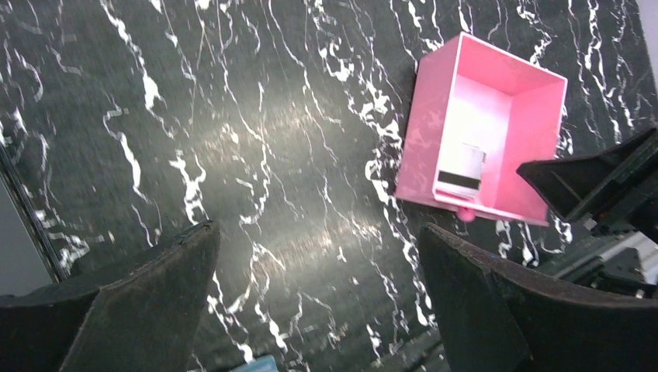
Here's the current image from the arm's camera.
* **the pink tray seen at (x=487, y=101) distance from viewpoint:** 42.2 cm
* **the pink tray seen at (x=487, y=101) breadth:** 16.4 cm
